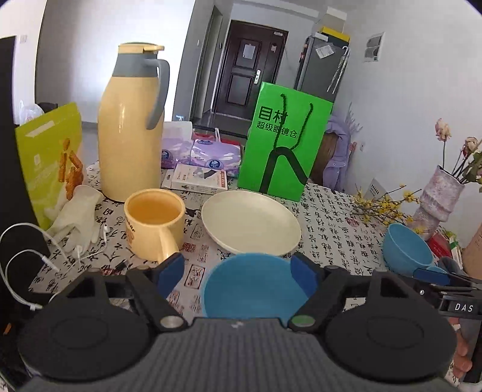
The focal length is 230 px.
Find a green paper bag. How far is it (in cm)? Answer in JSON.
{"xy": [285, 139], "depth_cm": 49.7}
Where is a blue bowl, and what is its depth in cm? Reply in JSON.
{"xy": [255, 286], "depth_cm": 29.1}
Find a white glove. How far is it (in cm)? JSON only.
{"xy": [78, 217], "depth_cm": 31.3}
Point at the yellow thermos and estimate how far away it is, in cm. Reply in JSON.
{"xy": [130, 127], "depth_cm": 34.6}
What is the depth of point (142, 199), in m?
0.341
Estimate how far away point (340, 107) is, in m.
2.367
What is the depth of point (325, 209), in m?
0.571
